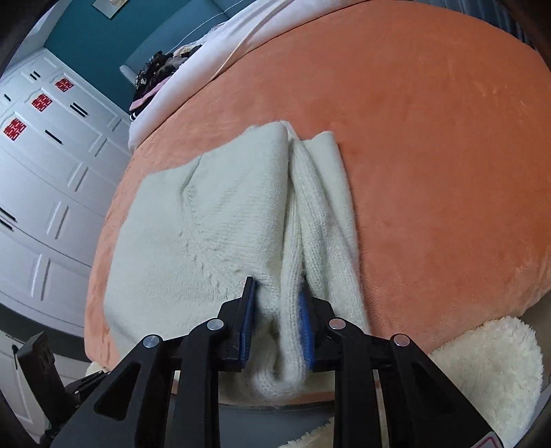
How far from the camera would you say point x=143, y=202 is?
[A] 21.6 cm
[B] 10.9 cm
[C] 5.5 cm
[A]

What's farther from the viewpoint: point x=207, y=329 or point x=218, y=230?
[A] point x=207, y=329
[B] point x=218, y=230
[B]

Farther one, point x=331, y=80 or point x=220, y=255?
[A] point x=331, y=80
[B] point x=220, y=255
[A]

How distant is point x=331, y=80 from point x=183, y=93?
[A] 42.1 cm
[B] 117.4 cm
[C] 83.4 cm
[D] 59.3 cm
[C]

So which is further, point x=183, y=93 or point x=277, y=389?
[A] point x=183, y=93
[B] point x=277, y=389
[A]

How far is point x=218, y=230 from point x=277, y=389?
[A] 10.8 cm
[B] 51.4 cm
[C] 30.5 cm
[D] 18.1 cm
[A]

